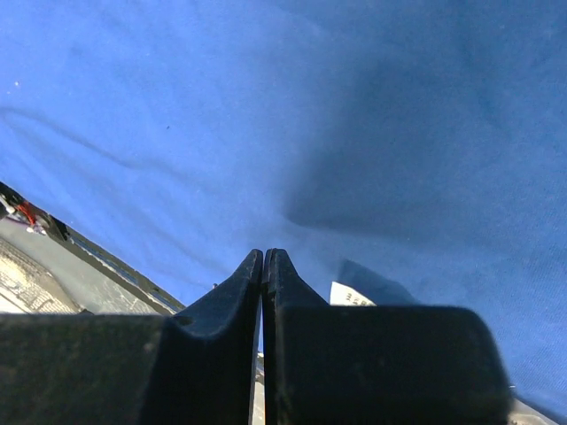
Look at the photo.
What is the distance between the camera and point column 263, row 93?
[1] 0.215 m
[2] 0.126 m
[2] 0.126 m
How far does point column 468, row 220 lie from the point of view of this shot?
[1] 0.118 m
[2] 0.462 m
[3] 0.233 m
[1] 0.118 m
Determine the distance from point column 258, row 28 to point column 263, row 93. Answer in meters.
0.022 m
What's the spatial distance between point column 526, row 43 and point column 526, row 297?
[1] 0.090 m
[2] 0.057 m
[1] 0.090 m
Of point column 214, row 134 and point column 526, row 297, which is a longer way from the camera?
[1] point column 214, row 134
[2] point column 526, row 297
[1] point column 214, row 134
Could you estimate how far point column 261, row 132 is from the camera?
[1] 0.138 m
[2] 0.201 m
[1] 0.138 m
